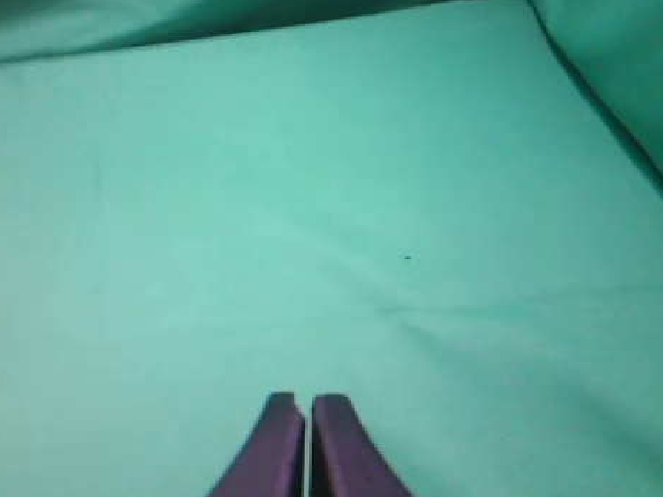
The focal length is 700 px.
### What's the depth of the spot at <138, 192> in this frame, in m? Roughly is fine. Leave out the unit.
0.54

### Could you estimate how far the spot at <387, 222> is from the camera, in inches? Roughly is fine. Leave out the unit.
19

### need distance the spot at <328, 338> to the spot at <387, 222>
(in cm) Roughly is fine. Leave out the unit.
10

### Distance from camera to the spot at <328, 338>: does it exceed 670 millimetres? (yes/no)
No.

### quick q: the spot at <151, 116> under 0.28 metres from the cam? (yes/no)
No.

